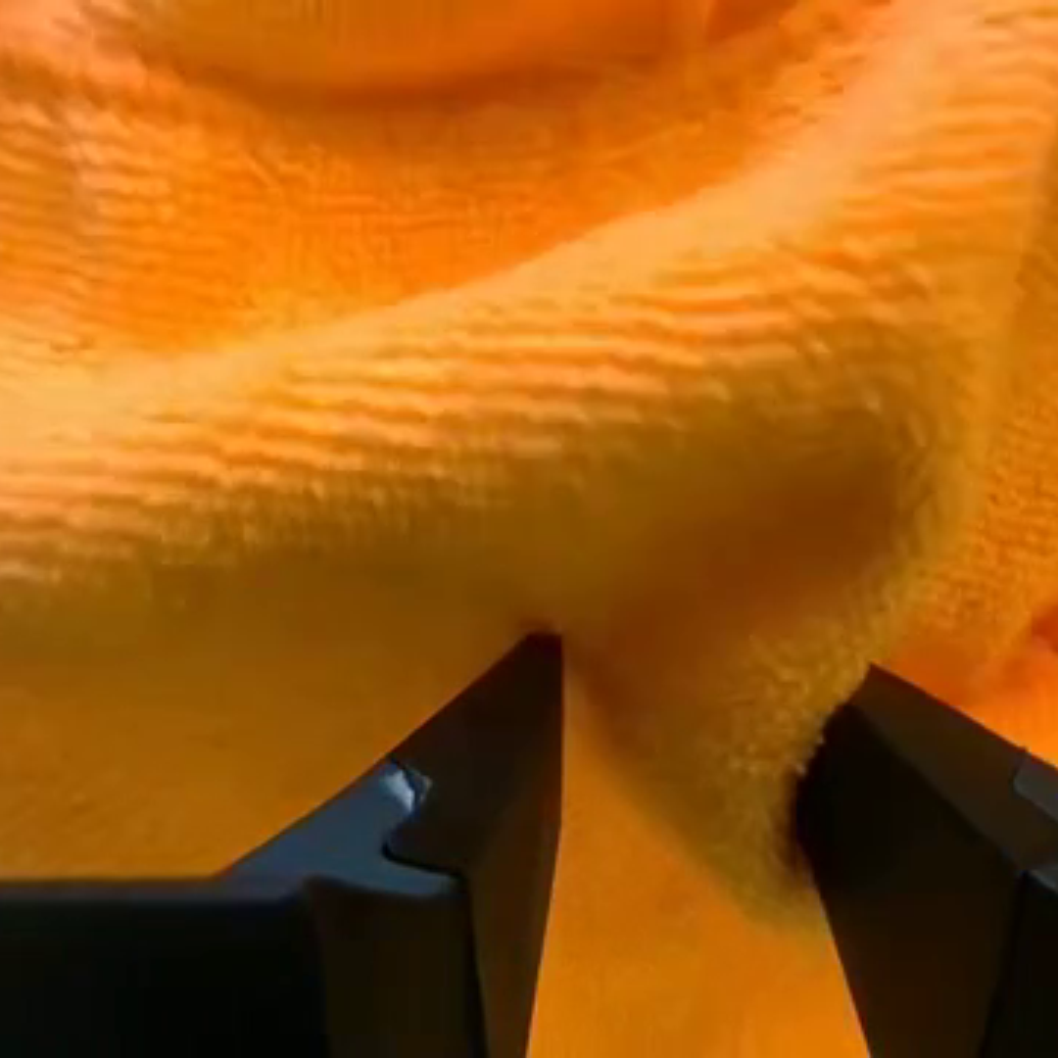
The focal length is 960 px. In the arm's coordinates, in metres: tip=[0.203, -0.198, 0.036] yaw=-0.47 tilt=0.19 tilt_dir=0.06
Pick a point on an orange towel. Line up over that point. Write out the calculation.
Orange towel: pixel (683, 692)
Going straight down, the gripper lands at: (696, 689)
Error right in the image ~ -0.006 m
Error up in the image ~ 0.007 m
Image right, in the arm's axes = (cos(yaw), sin(yaw)) = (cos(-0.47), sin(-0.47)) = (0.892, -0.453)
Image up, in the arm's axes = (-sin(yaw), cos(yaw)) = (0.453, 0.892)
Move = error right * image right + error up * image up = -0.006 * (0.892, -0.453) + 0.007 * (0.453, 0.892) = (-0.002, 0.009) m
Goal = tip + move = (0.203, -0.198) + (-0.002, 0.009) = (0.201, -0.189) m
Distance to move = sqrt((-0.002)**2 + 0.009**2) = 0.009 m
Lined up to begin with (within 0.02 m)? 0.009 < 0.02, so yes
